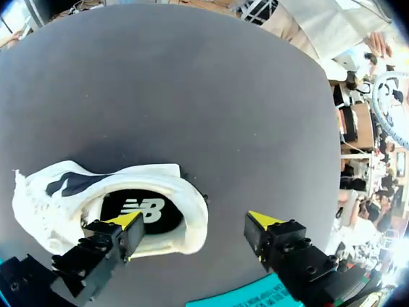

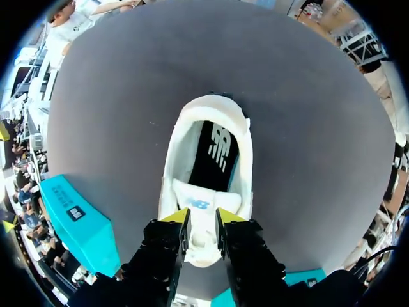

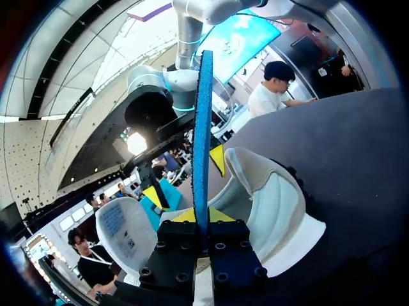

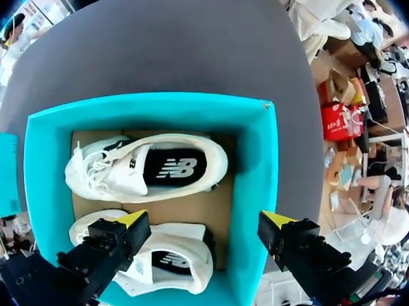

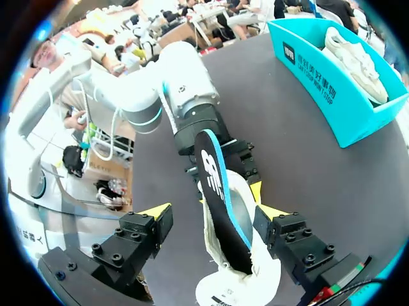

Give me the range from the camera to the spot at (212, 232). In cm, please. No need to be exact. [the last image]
17 centimeters.
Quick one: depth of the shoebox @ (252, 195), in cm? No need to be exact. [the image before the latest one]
18 centimeters.
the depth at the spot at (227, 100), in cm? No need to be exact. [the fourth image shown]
14 centimeters.
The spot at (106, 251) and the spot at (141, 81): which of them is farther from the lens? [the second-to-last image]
The spot at (141, 81).
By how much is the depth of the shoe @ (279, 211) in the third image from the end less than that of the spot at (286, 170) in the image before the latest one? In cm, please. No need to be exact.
19 centimeters.
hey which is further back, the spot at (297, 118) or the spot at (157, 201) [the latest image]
The spot at (157, 201).
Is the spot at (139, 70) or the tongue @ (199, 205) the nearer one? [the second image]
The tongue @ (199, 205).
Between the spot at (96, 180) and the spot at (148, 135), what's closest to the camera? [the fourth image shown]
The spot at (96, 180).
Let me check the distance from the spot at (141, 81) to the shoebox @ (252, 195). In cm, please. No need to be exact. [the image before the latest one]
29 centimeters.
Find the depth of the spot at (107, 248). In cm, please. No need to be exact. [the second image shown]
27 centimeters.
